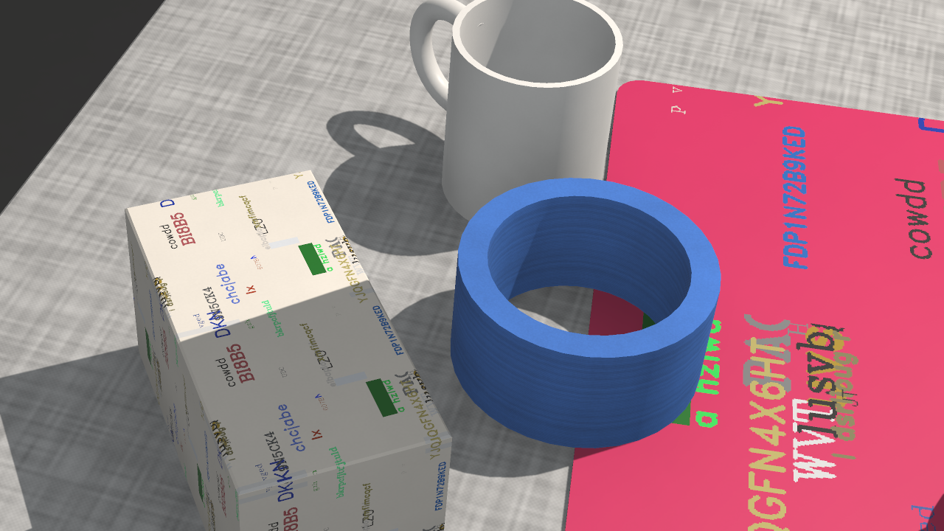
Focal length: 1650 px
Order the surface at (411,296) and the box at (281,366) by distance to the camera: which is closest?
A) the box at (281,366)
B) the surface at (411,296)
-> A) the box at (281,366)
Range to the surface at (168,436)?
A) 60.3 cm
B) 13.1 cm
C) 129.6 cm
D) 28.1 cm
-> A) 60.3 cm
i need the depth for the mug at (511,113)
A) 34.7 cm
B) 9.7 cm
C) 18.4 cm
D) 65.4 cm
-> D) 65.4 cm
